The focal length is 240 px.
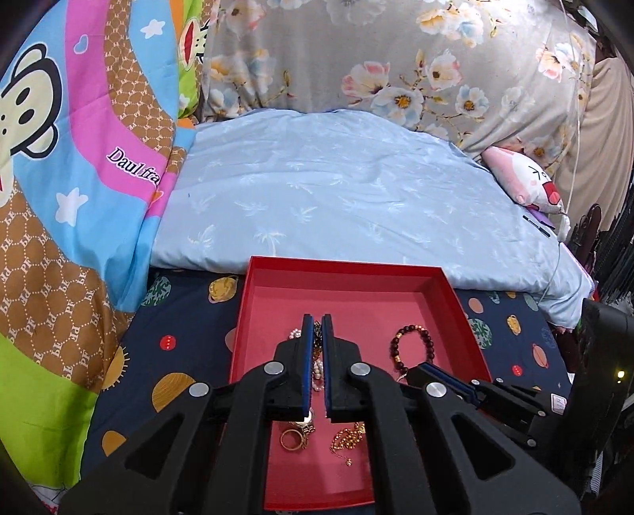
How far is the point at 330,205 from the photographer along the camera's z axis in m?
0.39

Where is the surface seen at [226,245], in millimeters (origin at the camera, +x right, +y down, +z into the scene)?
(-112, -15, 285)

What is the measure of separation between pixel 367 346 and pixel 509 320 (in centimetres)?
26.8

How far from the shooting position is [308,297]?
286 millimetres

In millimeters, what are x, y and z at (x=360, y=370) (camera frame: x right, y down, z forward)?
(14, 36, 72)

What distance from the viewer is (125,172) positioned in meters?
0.28

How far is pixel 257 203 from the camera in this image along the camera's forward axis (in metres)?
0.36

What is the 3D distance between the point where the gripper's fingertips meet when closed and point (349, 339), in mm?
138

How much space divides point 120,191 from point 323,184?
1.151 feet

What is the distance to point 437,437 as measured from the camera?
0.139 ft

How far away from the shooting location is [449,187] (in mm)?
592

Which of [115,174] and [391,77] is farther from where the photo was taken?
[391,77]

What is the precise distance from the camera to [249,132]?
64.0 centimetres

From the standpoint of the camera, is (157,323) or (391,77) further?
(391,77)

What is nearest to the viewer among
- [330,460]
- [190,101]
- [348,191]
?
[330,460]

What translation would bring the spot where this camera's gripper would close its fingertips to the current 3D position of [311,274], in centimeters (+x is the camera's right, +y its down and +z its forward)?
(-0.6, -1.5, 14.7)

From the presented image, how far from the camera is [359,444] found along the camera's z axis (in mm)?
168

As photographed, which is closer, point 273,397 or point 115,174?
point 273,397

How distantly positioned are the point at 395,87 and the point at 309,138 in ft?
1.52

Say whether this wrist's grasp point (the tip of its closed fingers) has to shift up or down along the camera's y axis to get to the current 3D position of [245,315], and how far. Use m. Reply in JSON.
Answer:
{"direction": "down", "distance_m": 0.022}

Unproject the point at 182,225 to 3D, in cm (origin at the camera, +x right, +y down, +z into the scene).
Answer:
(-18.4, -4.4, 29.6)

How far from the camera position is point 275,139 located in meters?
0.62

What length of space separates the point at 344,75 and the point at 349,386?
3.261 ft

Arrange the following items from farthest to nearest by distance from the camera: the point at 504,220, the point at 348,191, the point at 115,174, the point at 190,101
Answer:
the point at 190,101
the point at 504,220
the point at 348,191
the point at 115,174

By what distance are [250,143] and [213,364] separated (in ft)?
1.78

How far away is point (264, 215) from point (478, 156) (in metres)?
1.06

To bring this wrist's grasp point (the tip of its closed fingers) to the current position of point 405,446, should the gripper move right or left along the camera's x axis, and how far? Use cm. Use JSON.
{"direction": "right", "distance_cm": 2.0}
